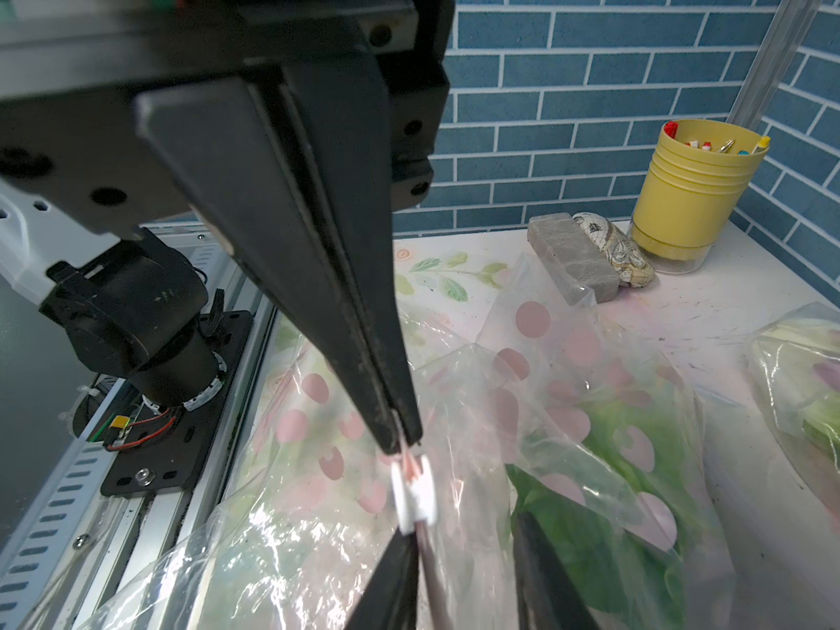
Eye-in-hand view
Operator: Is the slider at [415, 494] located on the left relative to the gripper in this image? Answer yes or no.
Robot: Yes.
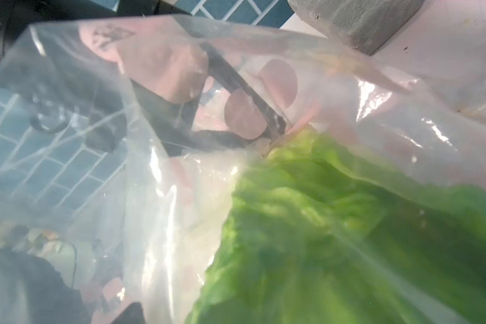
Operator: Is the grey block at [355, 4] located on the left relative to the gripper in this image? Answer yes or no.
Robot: No.
